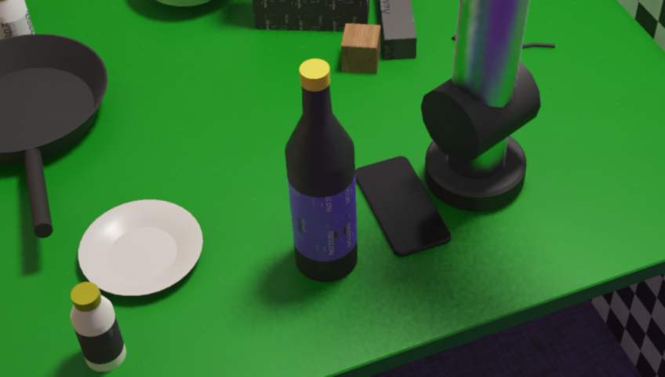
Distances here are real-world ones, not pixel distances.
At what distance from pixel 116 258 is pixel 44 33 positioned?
475 mm

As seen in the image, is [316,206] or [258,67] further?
[258,67]

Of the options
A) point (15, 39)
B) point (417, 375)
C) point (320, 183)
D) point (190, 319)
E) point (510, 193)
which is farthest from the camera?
point (417, 375)

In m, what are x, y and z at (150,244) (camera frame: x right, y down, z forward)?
(-0.224, 0.069, 1.316)

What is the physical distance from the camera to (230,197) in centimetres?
137.0

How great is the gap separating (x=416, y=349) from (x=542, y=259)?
0.199m

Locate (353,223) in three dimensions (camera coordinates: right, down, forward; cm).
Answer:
(2.4, 4.0, 122.5)

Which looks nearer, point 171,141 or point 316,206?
point 316,206

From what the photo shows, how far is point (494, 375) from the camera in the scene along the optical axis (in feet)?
6.288

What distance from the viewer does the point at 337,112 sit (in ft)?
4.823

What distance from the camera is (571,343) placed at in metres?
1.956

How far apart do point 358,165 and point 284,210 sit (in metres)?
0.121

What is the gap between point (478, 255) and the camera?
4.236ft

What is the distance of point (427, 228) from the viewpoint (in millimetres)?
1313

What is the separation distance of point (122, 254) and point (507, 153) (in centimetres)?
49.7

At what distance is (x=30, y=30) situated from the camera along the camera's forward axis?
1565 mm

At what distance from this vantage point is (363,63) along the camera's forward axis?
4.947 feet
